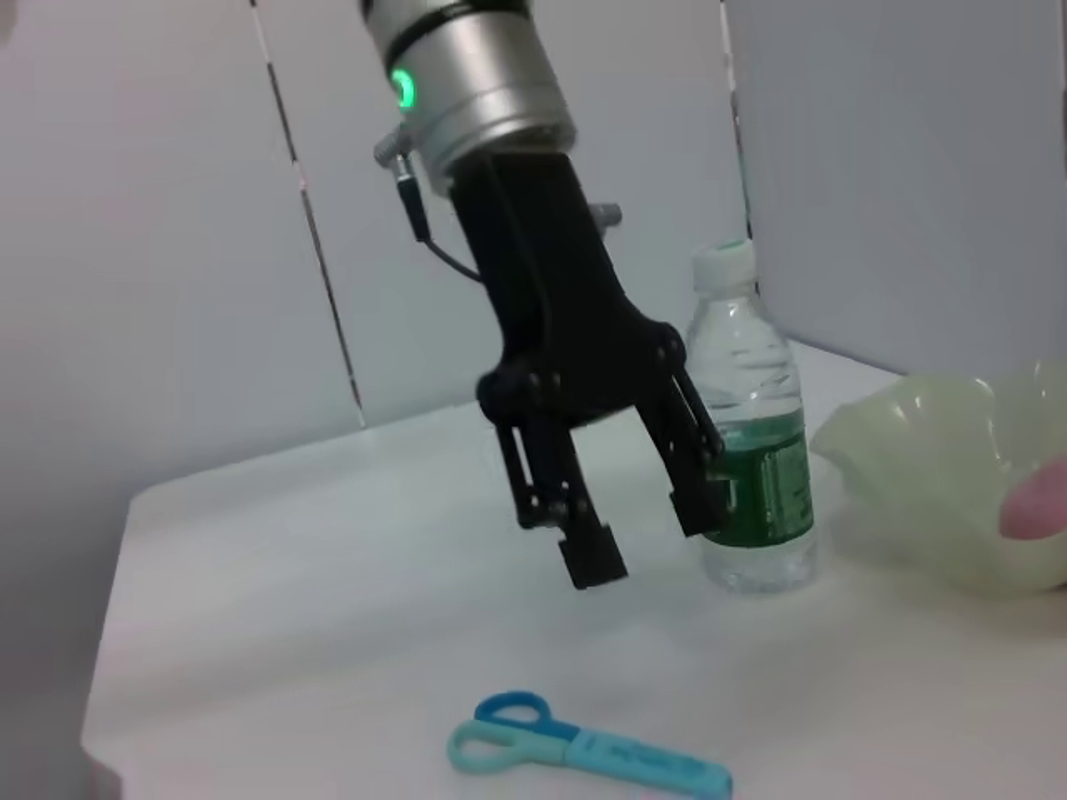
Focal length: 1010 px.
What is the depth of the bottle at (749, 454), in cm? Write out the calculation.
True span: about 17.9 cm
Endpoints: (730, 245), (763, 592)
Span in the image = sqrt((763 - 730)^2 + (592 - 245)^2) = 349 px
Distance from the camera = focal length * true span / span in the image = 1010 * 17.9 / 349 = 51.8 cm
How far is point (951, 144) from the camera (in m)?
0.688
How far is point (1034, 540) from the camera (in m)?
0.433
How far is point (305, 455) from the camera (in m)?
0.865
